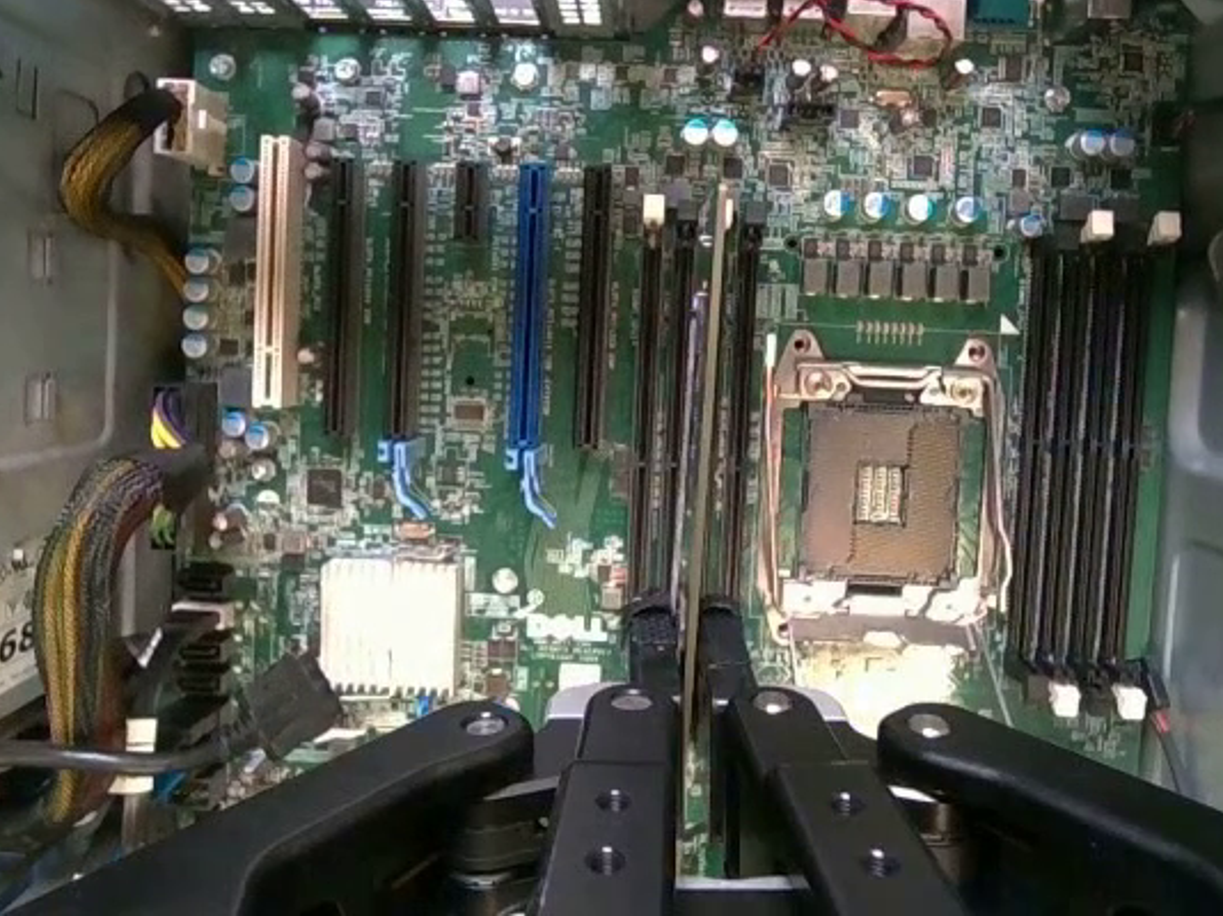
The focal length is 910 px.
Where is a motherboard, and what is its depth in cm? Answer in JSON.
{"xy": [486, 257], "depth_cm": 29.4}
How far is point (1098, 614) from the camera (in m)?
0.289
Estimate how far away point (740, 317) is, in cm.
28.7
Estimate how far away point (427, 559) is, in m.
0.292
